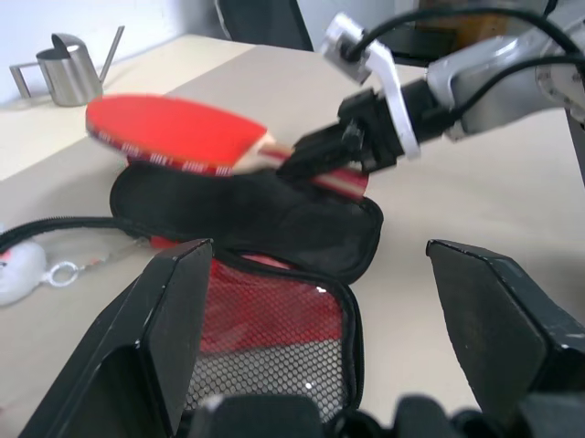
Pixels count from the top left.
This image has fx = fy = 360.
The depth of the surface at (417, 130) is twenty-seven centimetres.
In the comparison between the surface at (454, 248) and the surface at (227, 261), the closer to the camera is the surface at (454, 248).
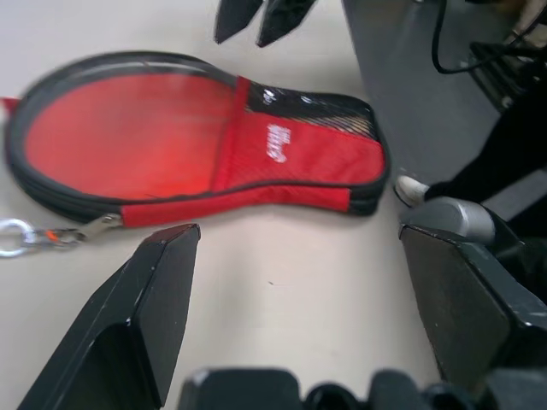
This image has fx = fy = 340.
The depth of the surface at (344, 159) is twenty-three centimetres.
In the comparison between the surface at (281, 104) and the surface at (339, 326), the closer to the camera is the surface at (339, 326).
